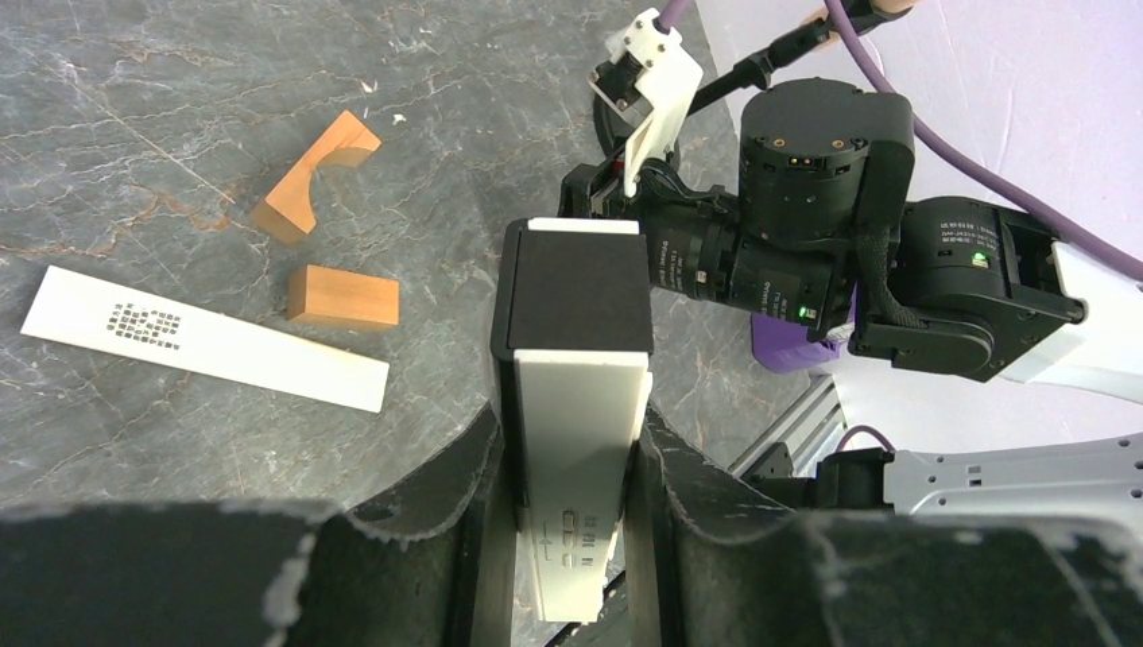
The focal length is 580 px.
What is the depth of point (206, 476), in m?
0.26
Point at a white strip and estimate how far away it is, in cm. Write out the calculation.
Pixel: (228, 349)
Edges: (200, 372), (214, 313)
Span in the image = sqrt((214 - 200)^2 + (372 - 313)^2) = 61 px
Physical span ≈ 2.8 cm
Distance from the camera = focal length * physical span / span in the image = 580 * 2.8 / 61 = 26.6 cm
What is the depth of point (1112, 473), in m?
0.37
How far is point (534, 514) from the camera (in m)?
0.12
